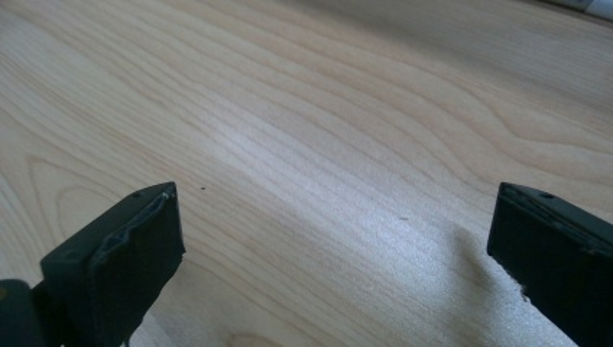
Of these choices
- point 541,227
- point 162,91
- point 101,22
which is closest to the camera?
point 541,227

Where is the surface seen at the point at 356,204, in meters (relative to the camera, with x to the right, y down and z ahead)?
(0.019, 0.012, 0.118)

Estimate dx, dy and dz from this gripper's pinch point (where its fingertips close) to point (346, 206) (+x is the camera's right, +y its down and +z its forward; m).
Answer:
(0.006, 0.006, 0.006)

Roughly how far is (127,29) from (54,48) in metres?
0.045

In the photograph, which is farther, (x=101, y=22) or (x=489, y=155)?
(x=101, y=22)

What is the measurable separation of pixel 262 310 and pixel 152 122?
100mm

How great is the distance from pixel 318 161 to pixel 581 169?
9.6 cm

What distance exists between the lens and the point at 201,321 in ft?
0.348

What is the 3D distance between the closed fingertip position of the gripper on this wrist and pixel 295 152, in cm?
2.8

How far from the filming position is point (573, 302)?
2.51 inches

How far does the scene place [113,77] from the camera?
0.542 feet

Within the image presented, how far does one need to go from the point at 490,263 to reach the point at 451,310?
2.1 cm

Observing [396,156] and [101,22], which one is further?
[101,22]

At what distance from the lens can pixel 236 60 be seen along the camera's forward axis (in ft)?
0.525

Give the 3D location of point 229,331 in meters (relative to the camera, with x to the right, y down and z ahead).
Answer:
(-0.025, 0.053, 0.104)

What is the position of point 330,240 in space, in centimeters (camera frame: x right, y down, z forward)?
(0.9, 2.4, 11.3)

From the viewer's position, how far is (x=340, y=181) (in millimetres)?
123

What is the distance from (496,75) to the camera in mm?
136

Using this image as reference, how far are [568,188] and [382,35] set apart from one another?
102 millimetres

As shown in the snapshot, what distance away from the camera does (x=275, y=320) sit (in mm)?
104

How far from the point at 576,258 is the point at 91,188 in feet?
0.538

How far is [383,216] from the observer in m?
0.115

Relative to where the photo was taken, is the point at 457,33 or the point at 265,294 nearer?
the point at 265,294

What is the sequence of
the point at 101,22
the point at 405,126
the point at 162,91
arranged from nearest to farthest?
the point at 405,126 < the point at 162,91 < the point at 101,22

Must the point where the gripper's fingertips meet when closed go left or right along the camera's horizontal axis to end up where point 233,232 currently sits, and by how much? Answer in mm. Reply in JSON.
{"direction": "left", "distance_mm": 36}

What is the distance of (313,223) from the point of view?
0.117 meters

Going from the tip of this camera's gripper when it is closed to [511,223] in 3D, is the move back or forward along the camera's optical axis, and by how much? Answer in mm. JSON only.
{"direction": "back", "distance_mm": 34}
